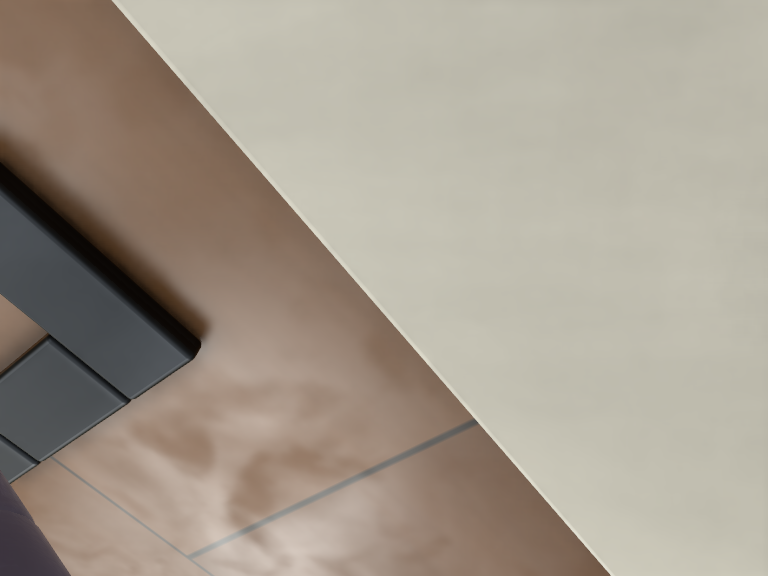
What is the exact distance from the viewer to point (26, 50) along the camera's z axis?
0.493ft

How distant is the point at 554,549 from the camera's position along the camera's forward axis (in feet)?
0.72

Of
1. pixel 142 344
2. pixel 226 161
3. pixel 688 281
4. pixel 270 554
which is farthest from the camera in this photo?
pixel 270 554

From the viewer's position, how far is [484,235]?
0.14 meters

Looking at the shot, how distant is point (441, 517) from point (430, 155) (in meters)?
0.13

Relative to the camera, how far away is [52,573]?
67mm

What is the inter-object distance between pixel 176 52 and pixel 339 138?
3.4 cm

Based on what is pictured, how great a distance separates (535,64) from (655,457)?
101mm

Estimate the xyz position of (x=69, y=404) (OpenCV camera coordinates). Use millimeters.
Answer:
(-93, 35, 202)

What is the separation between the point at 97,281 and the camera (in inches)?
6.84

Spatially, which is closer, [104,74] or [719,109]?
[719,109]

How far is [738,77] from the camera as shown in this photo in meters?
0.11

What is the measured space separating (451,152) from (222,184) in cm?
6.1

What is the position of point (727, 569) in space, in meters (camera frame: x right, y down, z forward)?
(0.093, 0.076, 0.183)

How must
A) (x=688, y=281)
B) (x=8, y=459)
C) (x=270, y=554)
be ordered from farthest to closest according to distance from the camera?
(x=270, y=554) → (x=8, y=459) → (x=688, y=281)

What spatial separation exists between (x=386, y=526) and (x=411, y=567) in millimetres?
23

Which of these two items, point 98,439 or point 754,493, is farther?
point 98,439

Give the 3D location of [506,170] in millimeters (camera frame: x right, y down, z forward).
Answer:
(23, -22, 129)

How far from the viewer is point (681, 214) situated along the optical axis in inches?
5.07

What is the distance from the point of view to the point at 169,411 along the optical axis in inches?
8.23

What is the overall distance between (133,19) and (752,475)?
0.553ft

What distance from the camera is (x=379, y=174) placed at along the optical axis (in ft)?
0.44

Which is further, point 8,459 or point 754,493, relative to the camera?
point 8,459
